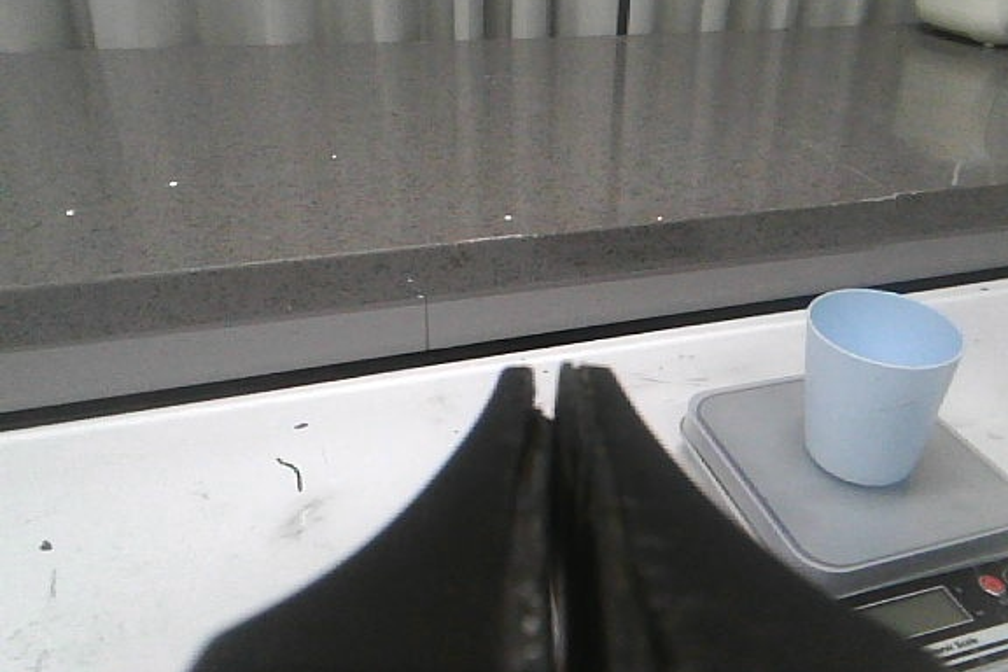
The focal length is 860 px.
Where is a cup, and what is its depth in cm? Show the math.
Pixel: (881, 420)
Endpoints: (883, 291), (883, 485)
Size in pixels = 485 - 291 = 194 px
Real size: about 10.2 cm
Depth = focal length * real size / size in pixels = 860 * 10.2 / 194 = 45.2 cm
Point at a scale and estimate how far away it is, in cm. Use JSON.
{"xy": [938, 552], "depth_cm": 42.2}
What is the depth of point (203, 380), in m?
0.572
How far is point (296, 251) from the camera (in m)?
0.559
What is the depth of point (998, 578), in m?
0.422
